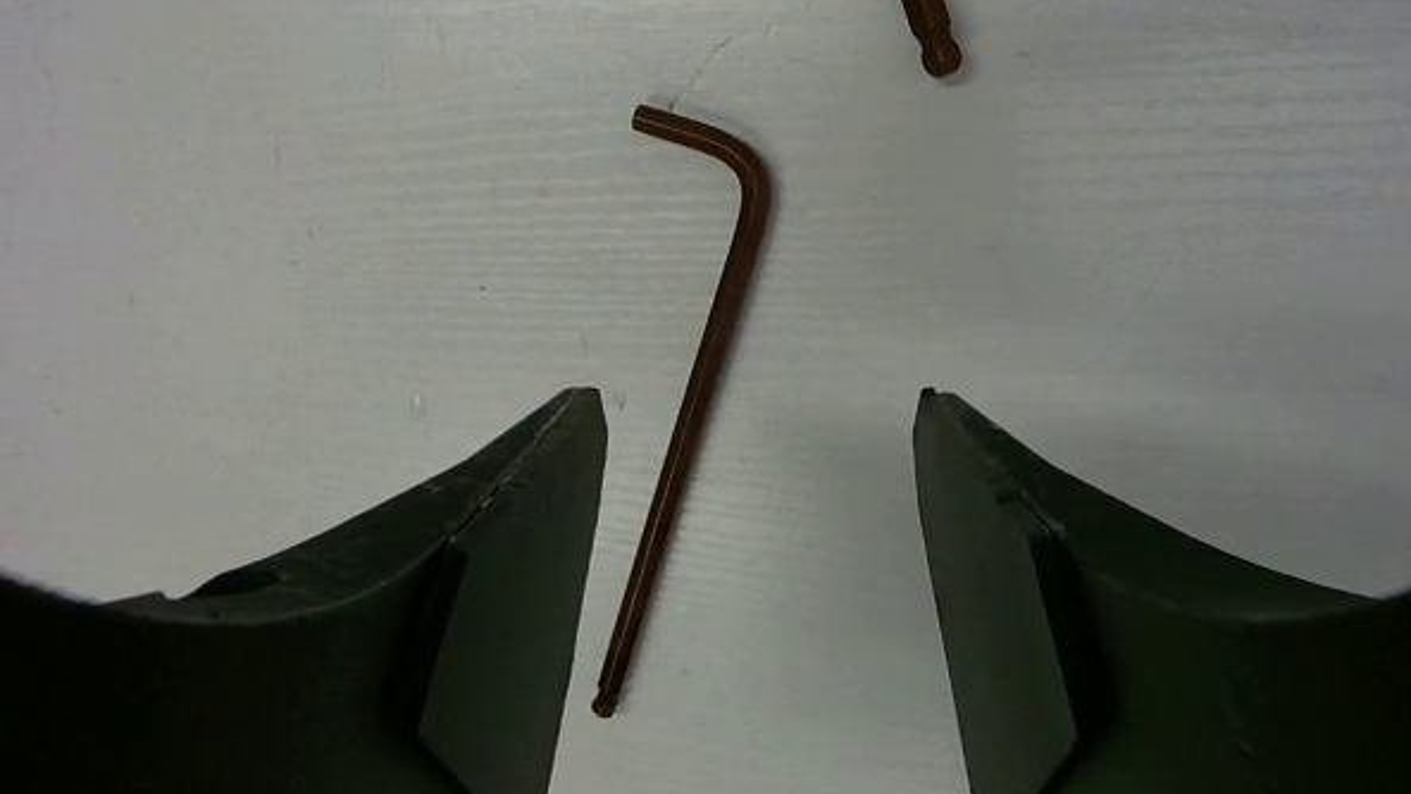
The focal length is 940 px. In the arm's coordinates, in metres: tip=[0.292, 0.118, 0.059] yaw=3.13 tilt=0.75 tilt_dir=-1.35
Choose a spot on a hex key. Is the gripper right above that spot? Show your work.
Hex key: pixel (654, 122)
Spot straight below the gripper: (814, 340)
Error right in the picture ≈ -0.033 m
Error up in the picture ≈ 0.047 m
Picture right, in the arm's axes = (cos(yaw), sin(yaw)) = (cos(3.13), sin(3.13)) = (-1.000, 0.012)
Picture up, in the arm's axes = (-sin(yaw), cos(yaw)) = (-0.012, -1.000)
Move = error right * picture right + error up * picture up = -0.033 * (-1.000, 0.012) + 0.047 * (-0.012, -1.000) = (0.032, -0.047) m
New position = tip + move = (0.292, 0.118) + (0.032, -0.047) = (0.324, 0.071) m
Distance to move = sqrt(0.032^2 + (-0.047)^2) = 0.057 m
Lined up (within 0.02 m)? 0.057 >= 0.02, so no
